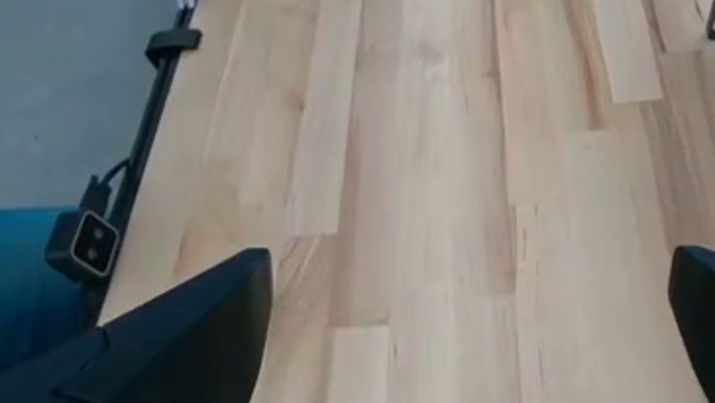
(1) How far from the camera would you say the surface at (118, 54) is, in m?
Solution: 2.016 meters.
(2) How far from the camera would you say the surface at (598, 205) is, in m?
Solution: 0.471 meters.
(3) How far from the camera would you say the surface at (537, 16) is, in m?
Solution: 0.585 meters.
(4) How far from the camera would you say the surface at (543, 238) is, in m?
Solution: 0.469 meters.
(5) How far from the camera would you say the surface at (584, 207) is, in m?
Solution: 0.473 meters.
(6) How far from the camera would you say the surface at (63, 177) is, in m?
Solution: 1.791 meters.
